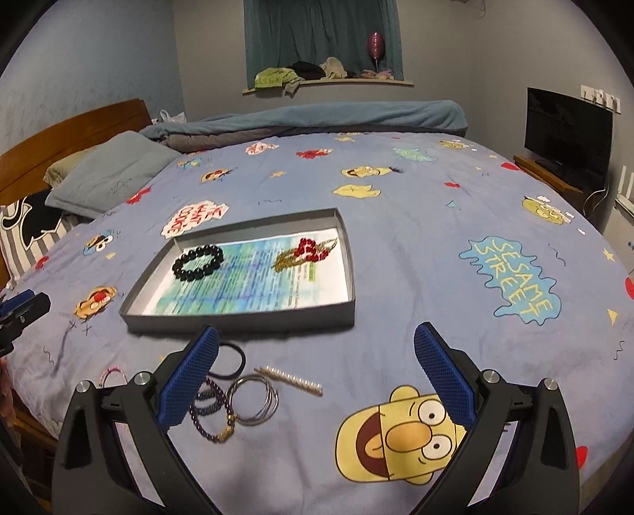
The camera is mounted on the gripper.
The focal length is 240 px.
Tell me if the spot at (393, 445) is farther away than the spot at (369, 367). Yes or no? No
How far away from the viewer does the spot at (205, 158) sit? Reply in plain English. 93.7 centimetres or so.
Tell me the distance from the viewpoint to the spot at (417, 444). Reply in plain English. The depth is 13.5 centimetres.
